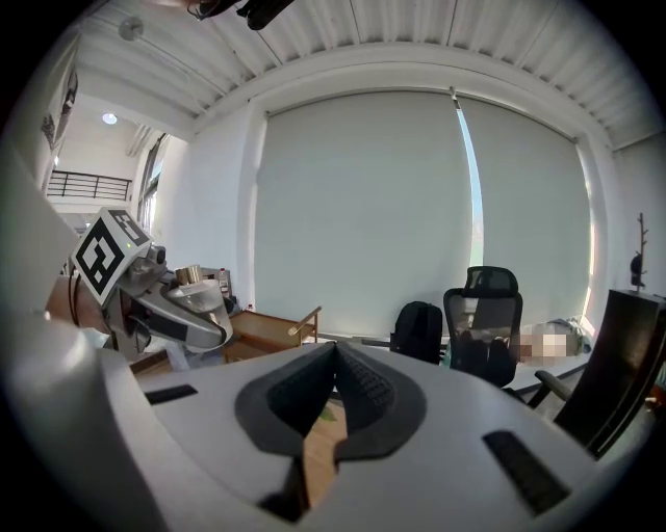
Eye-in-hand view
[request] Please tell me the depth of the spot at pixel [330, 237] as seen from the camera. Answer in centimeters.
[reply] 116.9 centimetres
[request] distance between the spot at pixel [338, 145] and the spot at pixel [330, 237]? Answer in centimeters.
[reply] 76.6 centimetres
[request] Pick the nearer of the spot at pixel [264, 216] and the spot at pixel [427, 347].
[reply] the spot at pixel [427, 347]
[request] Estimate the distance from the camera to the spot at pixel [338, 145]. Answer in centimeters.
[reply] 109.6 centimetres
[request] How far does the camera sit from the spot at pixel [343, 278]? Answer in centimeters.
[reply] 117.2 centimetres
